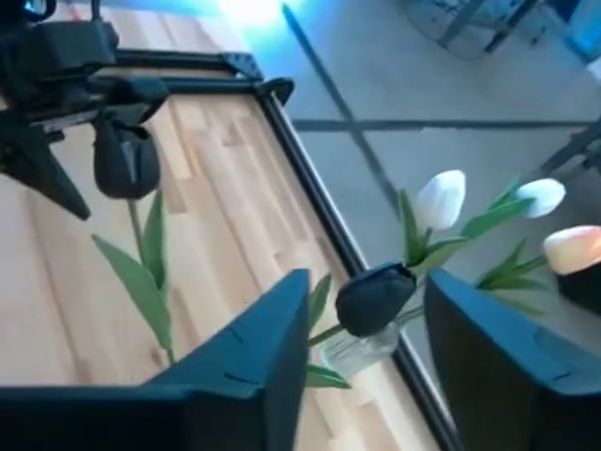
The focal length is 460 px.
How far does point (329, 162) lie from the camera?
2.043 meters

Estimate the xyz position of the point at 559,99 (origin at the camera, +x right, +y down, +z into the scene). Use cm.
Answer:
(213.7, -103.6, 359.9)

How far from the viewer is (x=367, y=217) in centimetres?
195.2

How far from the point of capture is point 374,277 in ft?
0.806

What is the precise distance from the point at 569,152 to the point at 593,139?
0.161 metres

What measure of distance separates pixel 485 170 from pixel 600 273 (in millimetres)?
802

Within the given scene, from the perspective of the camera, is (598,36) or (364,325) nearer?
(364,325)

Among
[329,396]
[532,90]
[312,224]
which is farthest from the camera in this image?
[532,90]

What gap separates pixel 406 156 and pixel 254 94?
5.435 ft

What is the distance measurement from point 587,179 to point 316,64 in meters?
2.081

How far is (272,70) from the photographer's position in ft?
7.297

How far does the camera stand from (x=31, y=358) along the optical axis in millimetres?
445

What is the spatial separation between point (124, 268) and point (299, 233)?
379 mm

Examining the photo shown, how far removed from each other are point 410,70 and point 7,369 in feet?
9.114

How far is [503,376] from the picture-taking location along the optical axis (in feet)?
0.221

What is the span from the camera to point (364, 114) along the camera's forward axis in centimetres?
234.6

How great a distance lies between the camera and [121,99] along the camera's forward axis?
40.8cm

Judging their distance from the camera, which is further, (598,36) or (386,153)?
(598,36)

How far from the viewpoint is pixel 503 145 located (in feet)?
9.171

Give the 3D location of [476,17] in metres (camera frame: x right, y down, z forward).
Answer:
(1.279, -1.504, 3.187)

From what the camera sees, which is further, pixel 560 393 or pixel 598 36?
pixel 598 36

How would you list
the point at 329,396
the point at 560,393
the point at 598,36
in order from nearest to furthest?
1. the point at 560,393
2. the point at 329,396
3. the point at 598,36

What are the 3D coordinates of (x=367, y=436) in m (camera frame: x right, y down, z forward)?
(0.079, 0.245, 0.535)
